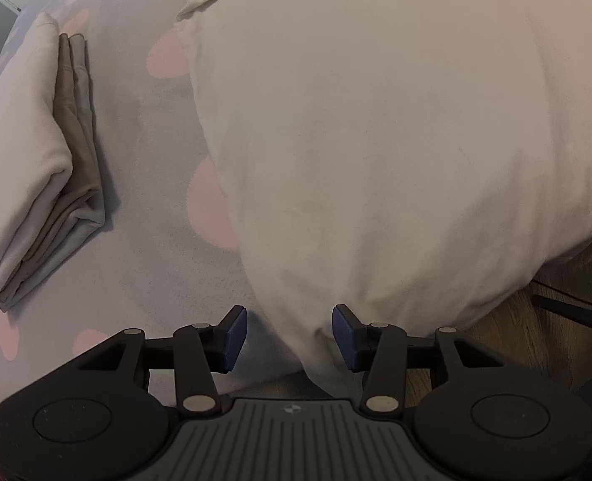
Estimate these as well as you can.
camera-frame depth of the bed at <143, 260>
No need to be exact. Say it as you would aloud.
Twenty centimetres

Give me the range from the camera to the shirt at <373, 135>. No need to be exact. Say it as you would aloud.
Eighteen centimetres

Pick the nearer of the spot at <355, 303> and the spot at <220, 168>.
The spot at <355, 303>

